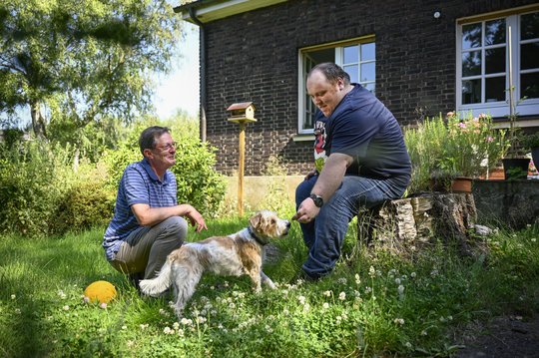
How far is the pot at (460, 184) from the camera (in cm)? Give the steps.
Opposite edges: (451, 184), (472, 184)
Real span ≈ 13.6 cm
Apparent span = 472 − 451 = 21 px
Focal length ≈ 430 px
Depth = focal length × real span / apparent span = 430 × 13.6 / 21 = 278.5 cm
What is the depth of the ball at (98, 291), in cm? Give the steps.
Opposite edges: (84, 292), (117, 292)
Real span ≈ 16.0 cm
Apparent span = 117 − 84 = 33 px
Depth = focal length × real span / apparent span = 430 × 16.0 / 33 = 208.5 cm
